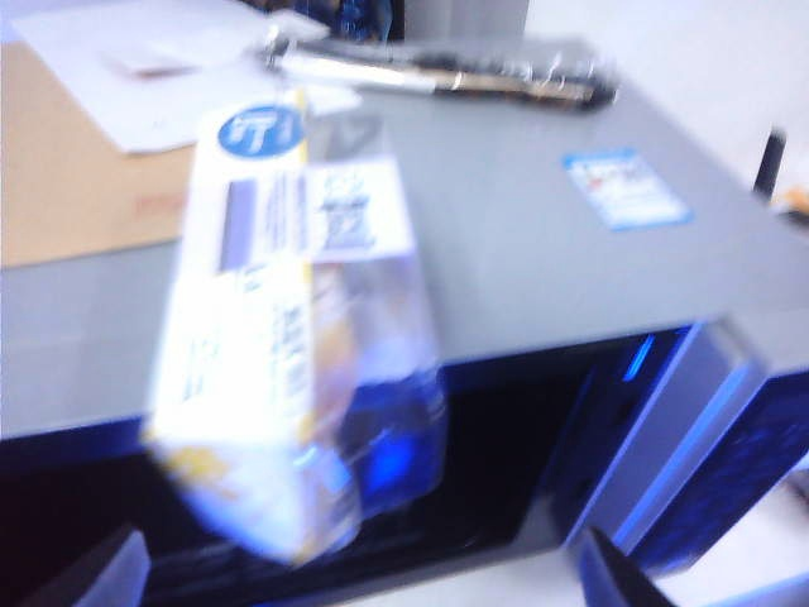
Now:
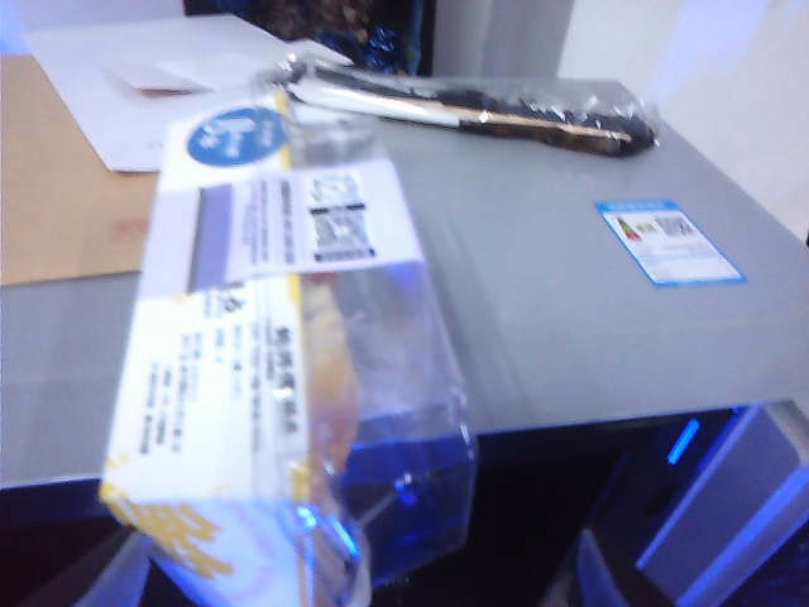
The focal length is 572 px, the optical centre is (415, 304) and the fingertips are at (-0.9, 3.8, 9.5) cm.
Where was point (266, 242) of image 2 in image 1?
[283, 230]
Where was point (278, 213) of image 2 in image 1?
[295, 204]
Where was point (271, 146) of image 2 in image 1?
[290, 141]
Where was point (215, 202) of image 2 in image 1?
[242, 195]
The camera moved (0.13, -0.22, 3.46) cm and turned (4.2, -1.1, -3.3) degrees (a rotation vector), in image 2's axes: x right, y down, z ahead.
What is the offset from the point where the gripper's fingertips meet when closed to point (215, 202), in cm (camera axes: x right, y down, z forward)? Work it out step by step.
Same point in image 1: (242, 195)
Lens distortion: small
Without the rotation = (242, 195) rotated by (-4.2, 1.1, 3.3) degrees = (261, 229)
Parallax in x = 261 − 215 = 46 px
Pixels from centre = 261 − 415 = -154 px
Depth = (focal length × move right − pixels from centre × move ahead) ÷ parallax = (572 × 0.13 − (-154) × 3.46) ÷ 46 = (74.36 − (-532.84)) ÷ 46 = 607.2 ÷ 46 = 13.2 cm
Right of the camera = (x − centre x) × depth ÷ focal length = (215 − 415) × 13.2 ÷ 572 = -4.6 cm
Down from the camera = (y − centre y) × depth ÷ focal length = (202 − 304) × 13.2 ÷ 572 = -2.4 cm
Offset = (right, down, depth) − fingertips = (-4.6, -2.4, 13.2) − (-0.9, 3.8, 9.5) = (-3.7, -6.2, 3.7) cm
Between the fingers? no
